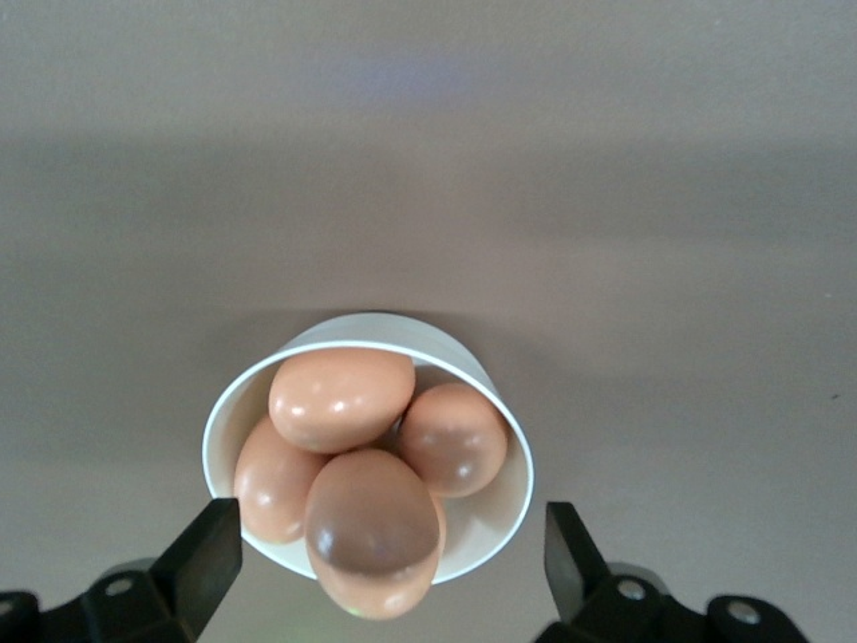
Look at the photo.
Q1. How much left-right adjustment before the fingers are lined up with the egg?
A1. 0.3 inches to the left

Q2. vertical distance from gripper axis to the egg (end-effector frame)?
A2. 0.3 inches down

